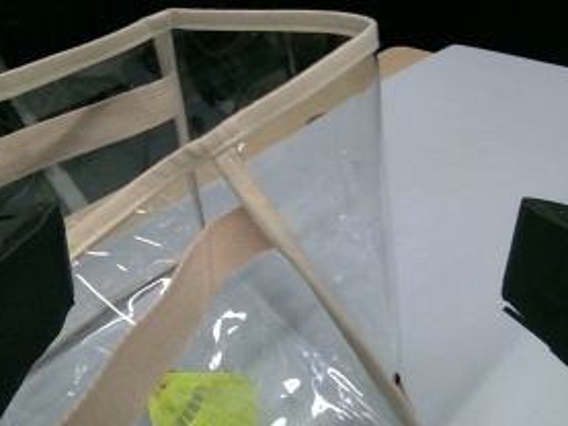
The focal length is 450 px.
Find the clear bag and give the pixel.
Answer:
(273, 234)

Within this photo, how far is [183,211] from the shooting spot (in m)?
0.434

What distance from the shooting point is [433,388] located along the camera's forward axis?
0.283 metres

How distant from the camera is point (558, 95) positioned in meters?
0.527

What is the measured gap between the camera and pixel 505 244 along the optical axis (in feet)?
1.203

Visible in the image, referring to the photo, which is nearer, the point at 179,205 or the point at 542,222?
the point at 542,222

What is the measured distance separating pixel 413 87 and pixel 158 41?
1.354ft

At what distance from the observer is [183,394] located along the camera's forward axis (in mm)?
267

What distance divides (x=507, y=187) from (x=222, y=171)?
325mm

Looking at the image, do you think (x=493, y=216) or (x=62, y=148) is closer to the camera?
(x=62, y=148)

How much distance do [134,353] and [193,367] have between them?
0.165 meters

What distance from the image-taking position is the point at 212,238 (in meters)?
0.196

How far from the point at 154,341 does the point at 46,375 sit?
0.211m

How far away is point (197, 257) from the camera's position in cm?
18.7

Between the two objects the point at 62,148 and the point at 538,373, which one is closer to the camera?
the point at 62,148

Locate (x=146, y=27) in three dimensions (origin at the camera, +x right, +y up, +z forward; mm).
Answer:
(-74, 100, 235)

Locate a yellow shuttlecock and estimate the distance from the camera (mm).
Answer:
(201, 406), 268 mm

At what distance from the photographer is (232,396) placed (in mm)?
279

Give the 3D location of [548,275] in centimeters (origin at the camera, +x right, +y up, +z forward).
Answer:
(4.7, -1.1, 8.3)
